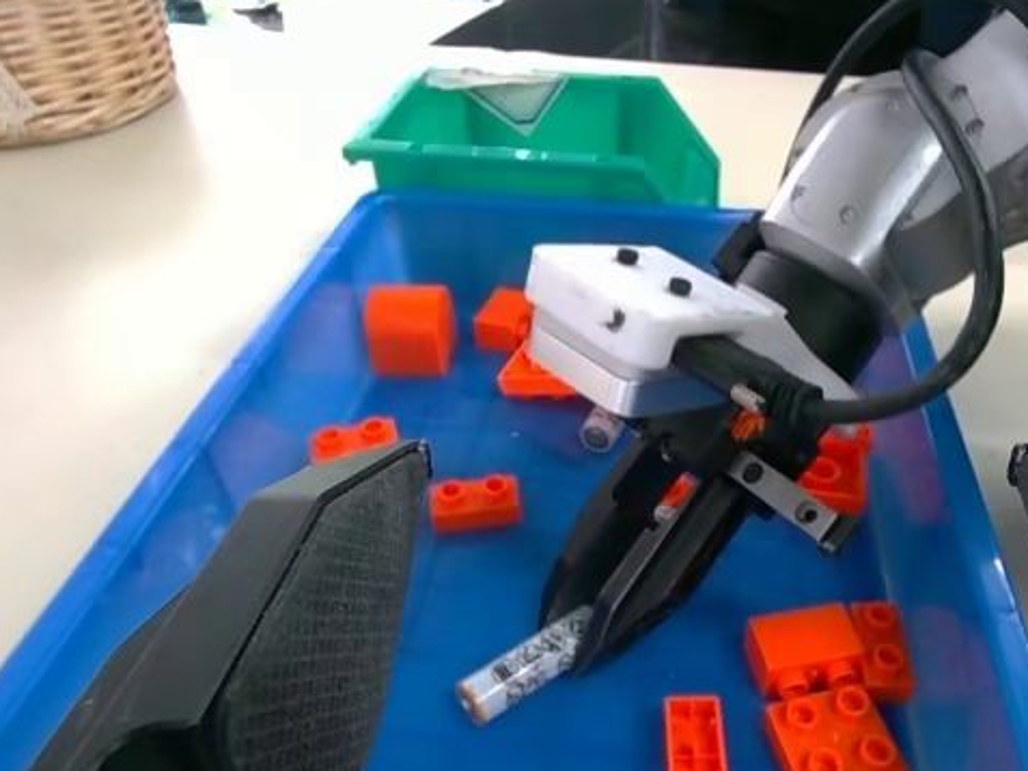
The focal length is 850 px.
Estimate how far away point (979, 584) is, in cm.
21.5
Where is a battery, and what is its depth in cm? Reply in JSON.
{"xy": [520, 670], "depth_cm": 23.9}
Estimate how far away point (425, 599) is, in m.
0.270
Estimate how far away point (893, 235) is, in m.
0.235
